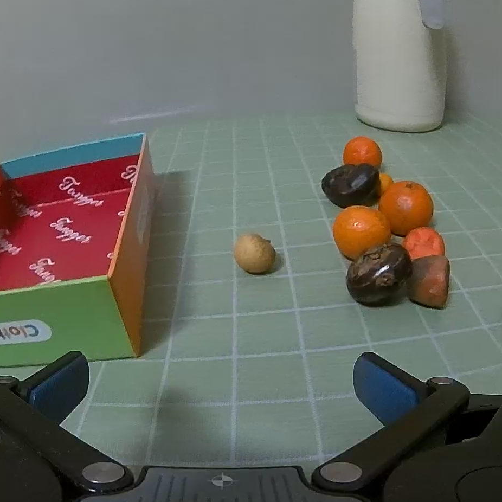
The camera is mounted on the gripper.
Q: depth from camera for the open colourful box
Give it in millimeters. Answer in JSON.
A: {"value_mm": 197}
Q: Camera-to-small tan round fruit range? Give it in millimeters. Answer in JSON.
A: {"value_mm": 267}
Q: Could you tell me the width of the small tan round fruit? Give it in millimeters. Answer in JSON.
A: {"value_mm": 30}
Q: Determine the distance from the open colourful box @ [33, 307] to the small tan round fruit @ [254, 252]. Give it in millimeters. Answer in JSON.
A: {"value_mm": 142}
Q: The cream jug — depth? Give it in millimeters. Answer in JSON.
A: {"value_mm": 407}
